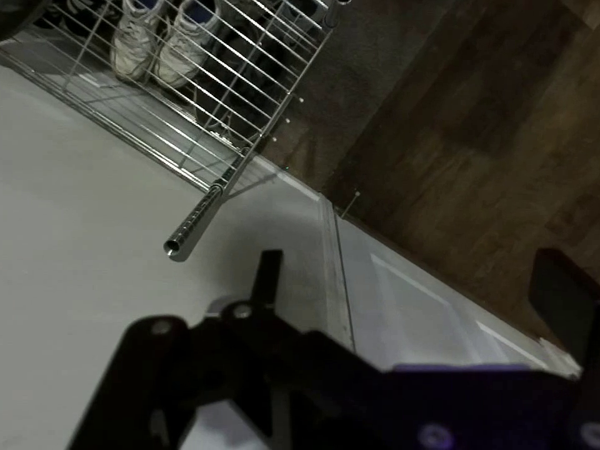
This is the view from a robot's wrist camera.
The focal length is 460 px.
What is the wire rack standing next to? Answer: The wire rack is next to a plain white wall.
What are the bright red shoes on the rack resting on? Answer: The light-coloured shoes there are white rather than bright red, and they rest on metal wires.
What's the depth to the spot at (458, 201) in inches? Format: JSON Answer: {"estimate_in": 63.3}
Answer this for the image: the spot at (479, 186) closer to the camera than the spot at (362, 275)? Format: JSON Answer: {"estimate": false}
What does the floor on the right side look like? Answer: Brown wood-look flooring
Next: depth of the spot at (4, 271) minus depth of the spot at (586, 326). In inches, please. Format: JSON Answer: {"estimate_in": 13.8}
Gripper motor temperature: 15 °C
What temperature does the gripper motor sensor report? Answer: The gripper motor sensor reports 15 °C.
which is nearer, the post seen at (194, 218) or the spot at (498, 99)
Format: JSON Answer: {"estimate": "post seen at (194, 218)"}
